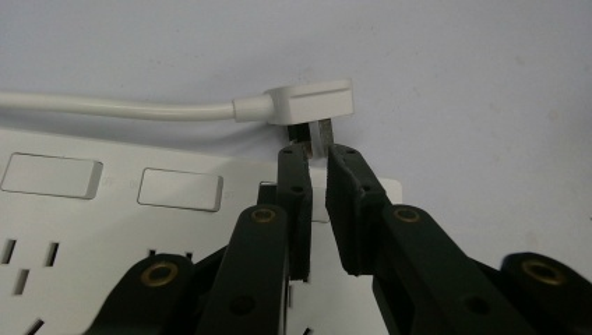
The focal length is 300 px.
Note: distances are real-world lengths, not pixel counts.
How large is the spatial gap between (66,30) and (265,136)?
0.111 metres

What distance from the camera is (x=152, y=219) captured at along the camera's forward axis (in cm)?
11.0

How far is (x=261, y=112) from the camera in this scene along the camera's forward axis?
0.132m

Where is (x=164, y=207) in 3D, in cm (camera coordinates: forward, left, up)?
(11.2, 4.9, -1.5)

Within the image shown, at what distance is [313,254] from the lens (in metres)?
0.118

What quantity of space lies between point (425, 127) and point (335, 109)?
7.0 centimetres

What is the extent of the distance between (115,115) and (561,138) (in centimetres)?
25.4

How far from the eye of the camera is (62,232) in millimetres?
103

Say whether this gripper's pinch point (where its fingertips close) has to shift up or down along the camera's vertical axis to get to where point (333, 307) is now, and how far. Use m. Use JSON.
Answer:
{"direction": "down", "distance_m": 0.046}

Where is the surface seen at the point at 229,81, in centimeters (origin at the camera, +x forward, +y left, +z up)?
(15.7, 3.4, 4.5)

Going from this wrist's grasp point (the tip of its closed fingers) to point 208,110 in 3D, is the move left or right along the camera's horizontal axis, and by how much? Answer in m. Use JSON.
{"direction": "left", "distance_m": 0.047}

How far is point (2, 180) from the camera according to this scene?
104 mm

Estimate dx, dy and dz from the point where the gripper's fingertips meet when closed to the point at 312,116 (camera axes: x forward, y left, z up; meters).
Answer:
(0.014, 0.003, 0.029)

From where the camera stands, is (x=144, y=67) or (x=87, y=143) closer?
(x=87, y=143)

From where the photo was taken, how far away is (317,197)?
0.113 m

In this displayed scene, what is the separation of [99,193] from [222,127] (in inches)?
2.39

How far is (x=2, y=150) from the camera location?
0.348 feet

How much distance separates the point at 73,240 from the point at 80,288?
1.6cm

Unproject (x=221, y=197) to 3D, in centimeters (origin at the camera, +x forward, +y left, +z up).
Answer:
(11.7, 2.9, -1.1)

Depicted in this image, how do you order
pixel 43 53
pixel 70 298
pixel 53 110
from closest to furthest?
1. pixel 70 298
2. pixel 53 110
3. pixel 43 53

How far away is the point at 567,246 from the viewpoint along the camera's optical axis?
0.172 metres

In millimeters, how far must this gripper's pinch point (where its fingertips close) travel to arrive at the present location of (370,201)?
40

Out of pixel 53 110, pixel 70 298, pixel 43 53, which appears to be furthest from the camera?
pixel 43 53

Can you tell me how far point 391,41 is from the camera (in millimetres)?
184

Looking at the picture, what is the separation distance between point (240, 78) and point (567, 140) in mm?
209

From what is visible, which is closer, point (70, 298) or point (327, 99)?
point (70, 298)

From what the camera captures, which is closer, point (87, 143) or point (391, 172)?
point (87, 143)
